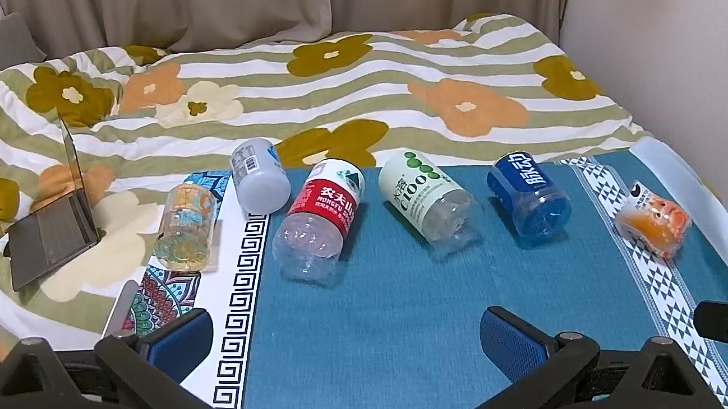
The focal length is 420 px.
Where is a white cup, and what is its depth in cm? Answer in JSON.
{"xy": [258, 174], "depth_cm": 41.3}
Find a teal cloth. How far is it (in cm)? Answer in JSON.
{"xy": [387, 332], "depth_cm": 31.9}
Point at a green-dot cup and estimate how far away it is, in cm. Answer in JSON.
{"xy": [428, 200], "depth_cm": 36.6}
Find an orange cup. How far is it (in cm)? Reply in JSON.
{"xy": [655, 217], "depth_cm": 29.4}
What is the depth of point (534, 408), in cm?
6.5
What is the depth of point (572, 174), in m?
0.41
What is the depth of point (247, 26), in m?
1.25
